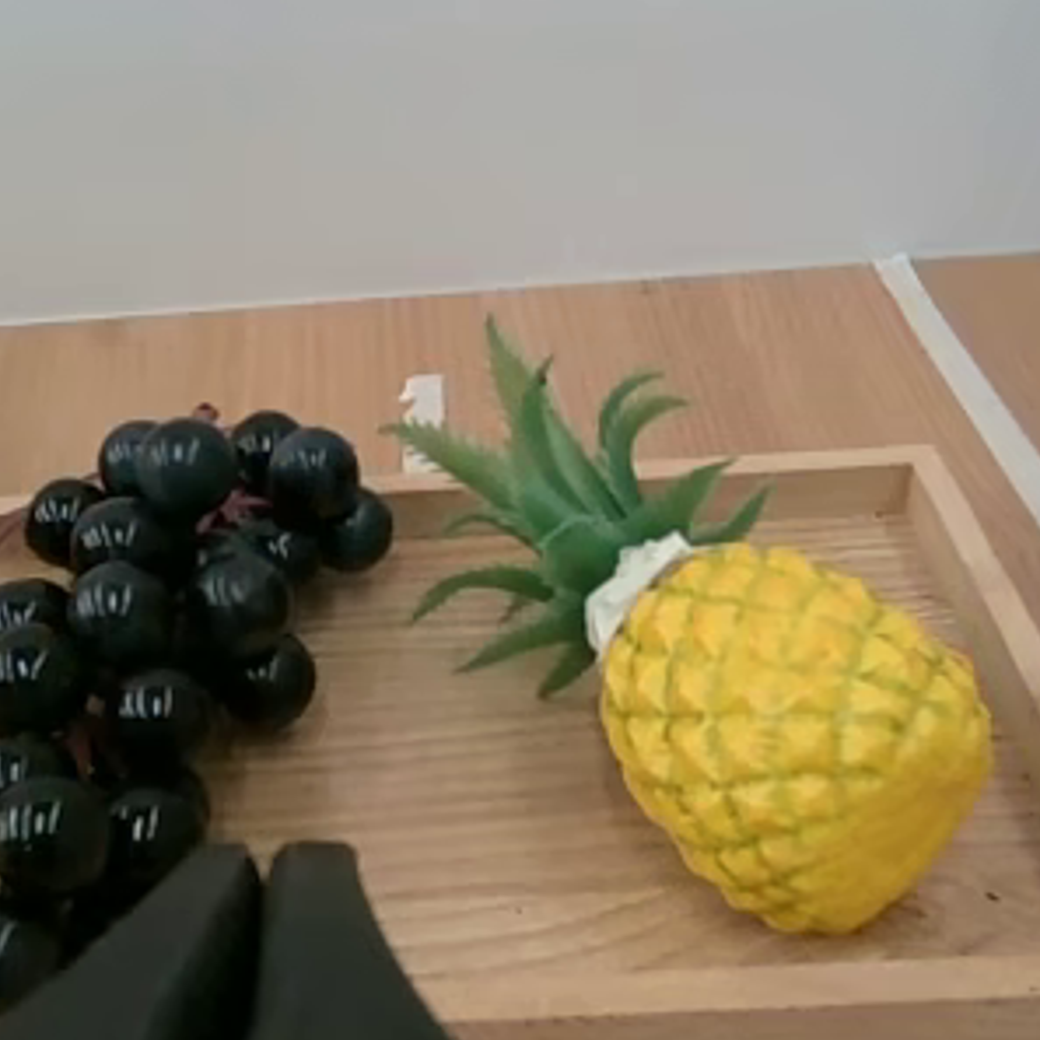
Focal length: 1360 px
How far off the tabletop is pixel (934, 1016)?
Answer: Its height is 1.9 cm.
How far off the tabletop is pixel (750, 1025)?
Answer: It's 1.8 cm up.
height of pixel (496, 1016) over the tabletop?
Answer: Its height is 2.3 cm.
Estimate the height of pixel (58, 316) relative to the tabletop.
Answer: It's 0.0 cm up.
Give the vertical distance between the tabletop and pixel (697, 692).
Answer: Its height is 5.7 cm.
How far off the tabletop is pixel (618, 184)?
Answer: Its height is 3.5 cm.
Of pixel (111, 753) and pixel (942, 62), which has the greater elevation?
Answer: It's pixel (942, 62).
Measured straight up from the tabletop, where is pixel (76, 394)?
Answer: Its height is 0.0 cm.
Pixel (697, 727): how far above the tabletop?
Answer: It's 5.4 cm up.
